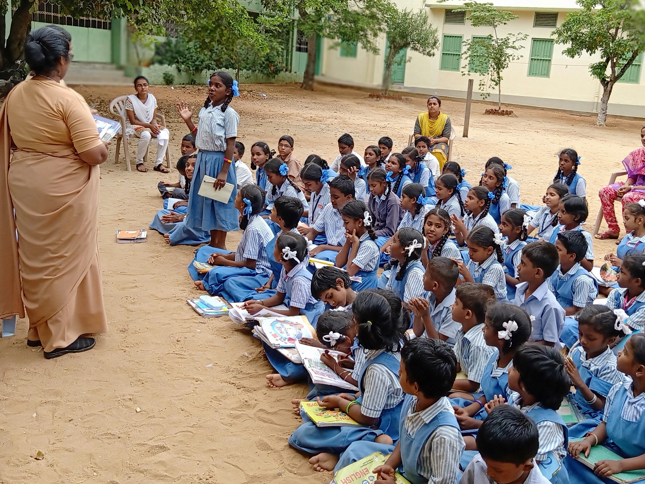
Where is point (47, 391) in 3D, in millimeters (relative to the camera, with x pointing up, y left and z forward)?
(-785, 1446, 3389)

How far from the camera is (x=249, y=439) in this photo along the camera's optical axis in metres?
3.13

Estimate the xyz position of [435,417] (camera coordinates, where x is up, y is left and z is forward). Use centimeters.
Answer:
(-67, -43, 243)

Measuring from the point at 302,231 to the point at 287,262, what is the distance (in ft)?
5.90

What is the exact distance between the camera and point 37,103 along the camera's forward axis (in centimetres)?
336

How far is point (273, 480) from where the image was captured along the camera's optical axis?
2852mm

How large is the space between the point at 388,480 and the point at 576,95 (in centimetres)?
1602

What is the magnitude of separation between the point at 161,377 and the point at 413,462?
1.73 meters

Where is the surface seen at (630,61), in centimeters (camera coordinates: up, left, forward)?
(42, -71, 142)

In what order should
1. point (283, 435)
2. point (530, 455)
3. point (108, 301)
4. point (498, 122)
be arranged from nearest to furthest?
1. point (530, 455)
2. point (283, 435)
3. point (108, 301)
4. point (498, 122)

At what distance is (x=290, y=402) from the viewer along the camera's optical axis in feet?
11.4

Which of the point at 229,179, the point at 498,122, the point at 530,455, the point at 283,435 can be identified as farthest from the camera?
the point at 498,122

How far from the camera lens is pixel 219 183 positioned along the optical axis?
5.40 m

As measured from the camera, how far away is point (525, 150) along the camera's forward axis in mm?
12088

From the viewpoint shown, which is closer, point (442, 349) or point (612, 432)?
point (442, 349)

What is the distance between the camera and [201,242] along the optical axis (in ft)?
19.5

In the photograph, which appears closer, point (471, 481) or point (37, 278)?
point (471, 481)

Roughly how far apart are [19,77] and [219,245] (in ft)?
20.2

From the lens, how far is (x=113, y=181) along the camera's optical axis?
797cm

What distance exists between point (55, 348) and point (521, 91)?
62.9 feet

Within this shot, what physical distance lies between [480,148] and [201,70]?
911 centimetres

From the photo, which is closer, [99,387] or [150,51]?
[150,51]

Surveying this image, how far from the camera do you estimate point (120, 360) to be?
3.77 m
